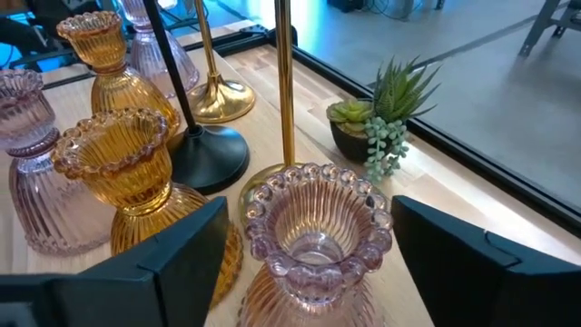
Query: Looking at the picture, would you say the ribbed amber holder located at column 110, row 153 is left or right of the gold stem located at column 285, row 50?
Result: Left.
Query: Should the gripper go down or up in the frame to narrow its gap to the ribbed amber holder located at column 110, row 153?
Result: Up.
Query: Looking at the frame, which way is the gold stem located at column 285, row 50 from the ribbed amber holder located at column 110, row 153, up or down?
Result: Up.
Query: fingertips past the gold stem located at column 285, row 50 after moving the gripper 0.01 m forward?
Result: No.
